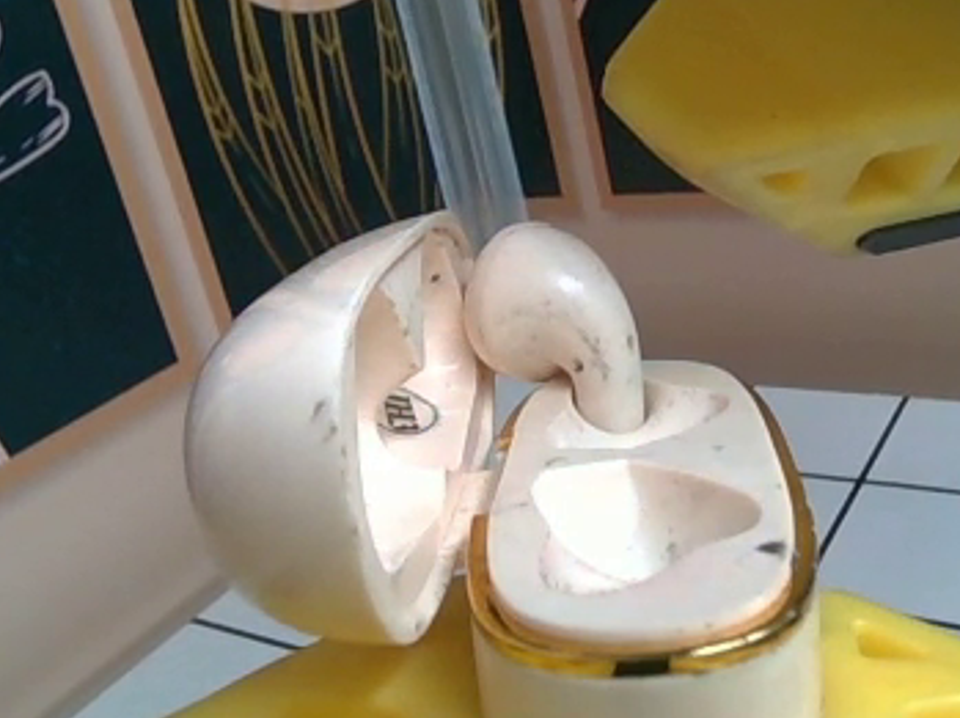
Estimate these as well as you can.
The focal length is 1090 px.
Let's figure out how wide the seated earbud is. 1.2 centimeters
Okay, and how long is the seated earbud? 1.7 centimeters
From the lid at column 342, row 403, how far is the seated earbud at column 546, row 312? 2.1 centimeters
